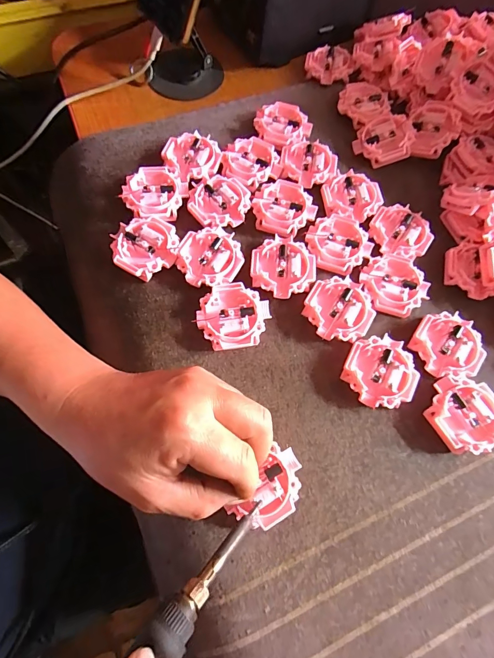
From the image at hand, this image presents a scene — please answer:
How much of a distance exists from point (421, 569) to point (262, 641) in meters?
0.112

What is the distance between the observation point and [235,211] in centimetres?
30.5

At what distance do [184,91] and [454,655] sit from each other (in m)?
0.530

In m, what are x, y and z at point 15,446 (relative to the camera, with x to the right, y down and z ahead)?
(-0.206, 0.105, 0.314)

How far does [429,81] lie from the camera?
354 mm

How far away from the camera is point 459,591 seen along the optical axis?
0.228m

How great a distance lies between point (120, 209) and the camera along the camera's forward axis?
0.306m

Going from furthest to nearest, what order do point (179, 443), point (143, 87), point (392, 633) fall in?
1. point (143, 87)
2. point (392, 633)
3. point (179, 443)

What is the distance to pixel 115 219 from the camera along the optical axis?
306mm

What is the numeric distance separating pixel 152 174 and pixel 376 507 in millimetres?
321

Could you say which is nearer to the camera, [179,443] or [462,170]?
[179,443]

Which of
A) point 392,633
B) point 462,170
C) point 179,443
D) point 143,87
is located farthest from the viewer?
point 143,87

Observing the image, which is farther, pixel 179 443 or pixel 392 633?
pixel 392 633

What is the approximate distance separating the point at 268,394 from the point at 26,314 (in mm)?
186

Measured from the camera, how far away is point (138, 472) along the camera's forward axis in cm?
18.7

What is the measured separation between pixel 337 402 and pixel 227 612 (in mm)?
152

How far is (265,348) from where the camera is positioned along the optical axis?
27.7 centimetres

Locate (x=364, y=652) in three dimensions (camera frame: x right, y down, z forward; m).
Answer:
(0.071, 0.197, 0.214)

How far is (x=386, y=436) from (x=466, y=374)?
77mm

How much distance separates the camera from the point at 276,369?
27.2 cm

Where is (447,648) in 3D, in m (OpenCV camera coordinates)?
(0.124, 0.198, 0.217)

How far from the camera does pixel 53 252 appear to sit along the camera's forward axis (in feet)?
2.526

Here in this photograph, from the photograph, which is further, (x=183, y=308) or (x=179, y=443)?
(x=183, y=308)
